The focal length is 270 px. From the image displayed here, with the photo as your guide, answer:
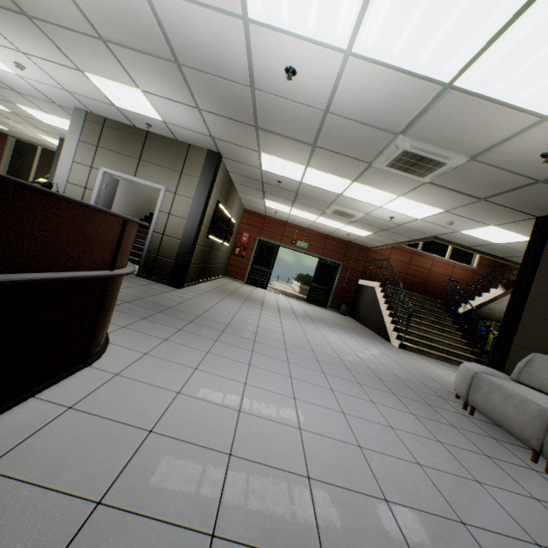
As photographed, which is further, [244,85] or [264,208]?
[264,208]

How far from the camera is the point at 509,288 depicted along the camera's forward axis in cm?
863

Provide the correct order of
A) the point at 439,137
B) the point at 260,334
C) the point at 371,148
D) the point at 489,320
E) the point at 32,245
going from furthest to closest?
the point at 489,320 → the point at 260,334 → the point at 371,148 → the point at 439,137 → the point at 32,245

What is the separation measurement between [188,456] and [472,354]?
9.55 meters

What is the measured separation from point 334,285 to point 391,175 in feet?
27.3

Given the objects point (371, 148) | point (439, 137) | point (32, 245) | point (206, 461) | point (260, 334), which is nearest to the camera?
point (32, 245)

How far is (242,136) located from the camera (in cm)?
507

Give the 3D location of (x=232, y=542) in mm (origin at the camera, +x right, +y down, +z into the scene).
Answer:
(-176, 1140, 1164)

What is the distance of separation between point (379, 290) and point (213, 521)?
386 inches

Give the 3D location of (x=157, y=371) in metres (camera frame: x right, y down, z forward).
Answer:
(-1.02, 0.85, 2.38)

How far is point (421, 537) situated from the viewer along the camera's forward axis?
1492 mm

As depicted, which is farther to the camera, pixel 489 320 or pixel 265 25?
pixel 489 320

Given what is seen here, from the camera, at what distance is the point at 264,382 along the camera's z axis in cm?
282

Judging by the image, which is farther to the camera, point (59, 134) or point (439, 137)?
point (59, 134)

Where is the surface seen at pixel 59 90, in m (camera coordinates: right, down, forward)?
(-4.35, -3.72, 5.55)

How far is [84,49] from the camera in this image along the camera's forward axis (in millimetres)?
3842

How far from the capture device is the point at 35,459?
1261mm

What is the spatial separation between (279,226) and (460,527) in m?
11.6

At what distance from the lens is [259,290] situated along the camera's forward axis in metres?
11.6

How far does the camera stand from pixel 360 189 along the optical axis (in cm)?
589

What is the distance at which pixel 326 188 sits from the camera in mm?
6492

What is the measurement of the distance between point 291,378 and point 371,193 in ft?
14.7

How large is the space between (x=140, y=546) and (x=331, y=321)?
27.2ft
